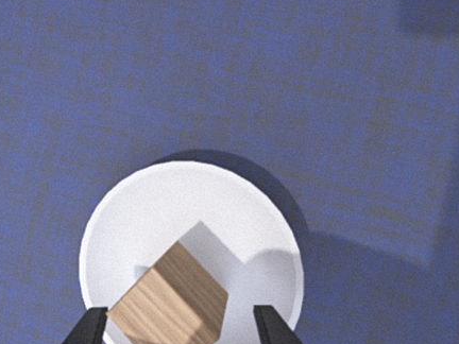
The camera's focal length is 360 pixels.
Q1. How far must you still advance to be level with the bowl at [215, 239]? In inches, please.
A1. 1.2 inches

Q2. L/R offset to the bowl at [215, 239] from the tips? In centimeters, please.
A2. right by 1.7 centimeters

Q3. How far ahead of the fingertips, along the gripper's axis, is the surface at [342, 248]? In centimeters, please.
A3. 2.1 centimeters

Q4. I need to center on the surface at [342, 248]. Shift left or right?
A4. right

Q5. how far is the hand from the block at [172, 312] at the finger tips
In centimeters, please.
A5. 1.9 centimeters

